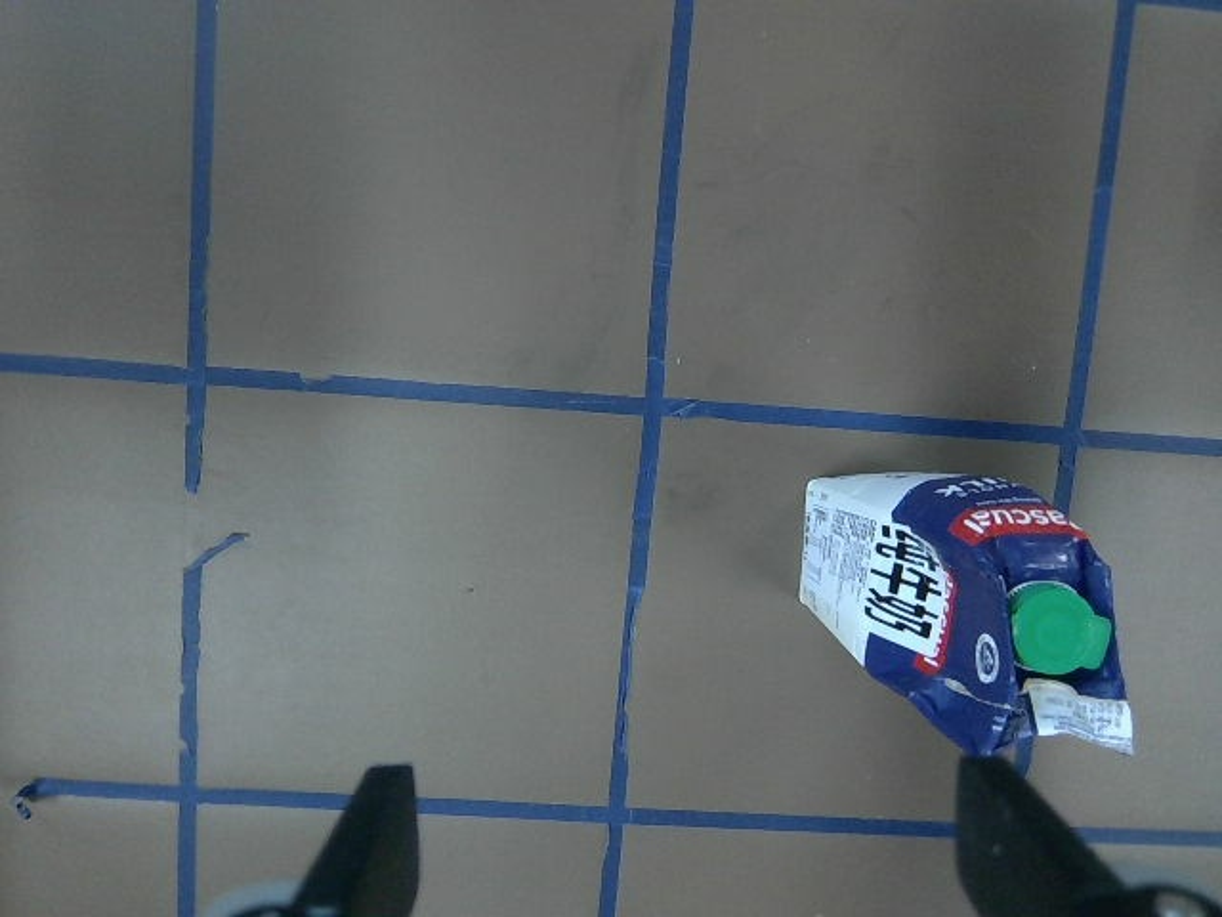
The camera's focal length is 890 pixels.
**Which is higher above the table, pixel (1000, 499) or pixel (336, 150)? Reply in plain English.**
Pixel (1000, 499) is higher.

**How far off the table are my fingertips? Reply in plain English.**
The tips are 337 millimeters up.

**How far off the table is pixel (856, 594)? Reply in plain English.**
Its height is 92 millimeters.

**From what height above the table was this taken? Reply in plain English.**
The camera is at 488 millimeters.

